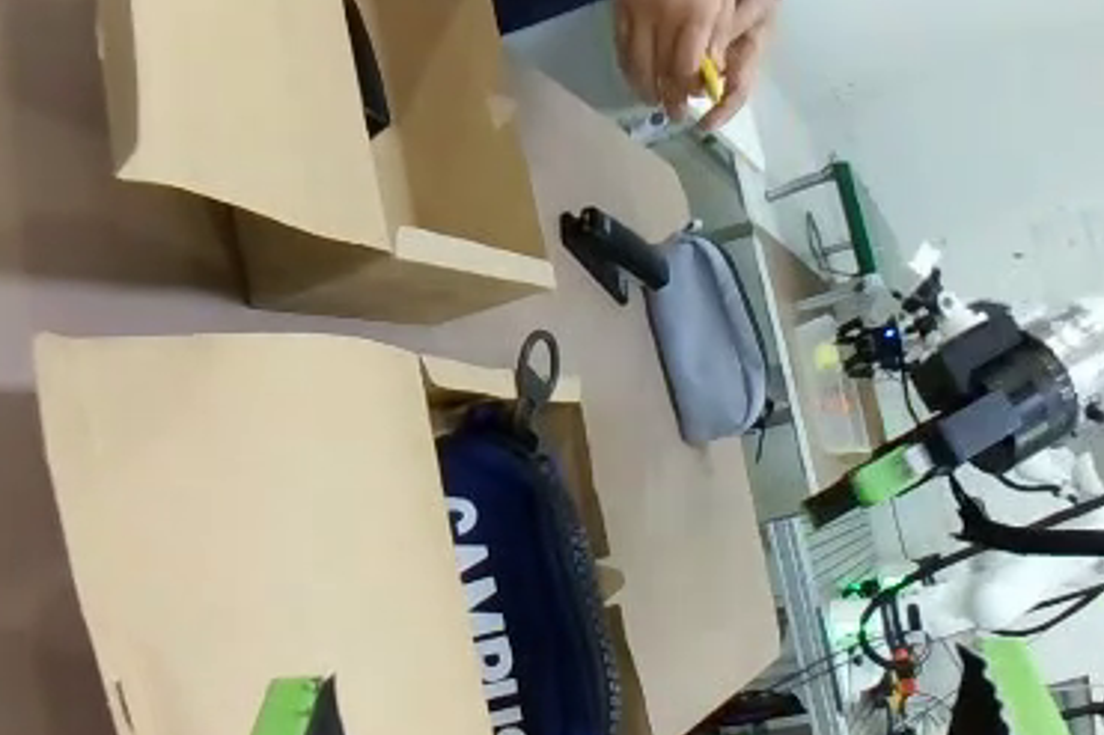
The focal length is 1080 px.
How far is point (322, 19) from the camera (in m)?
0.458
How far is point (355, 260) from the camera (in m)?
0.485
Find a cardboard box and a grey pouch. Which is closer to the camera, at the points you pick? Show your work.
Cardboard box: pixel (251, 504), depth ≈ 35.4 cm
Grey pouch: pixel (706, 325), depth ≈ 115.2 cm
Depths: 35.4 < 115.2
Answer: cardboard box
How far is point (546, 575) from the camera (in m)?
0.562
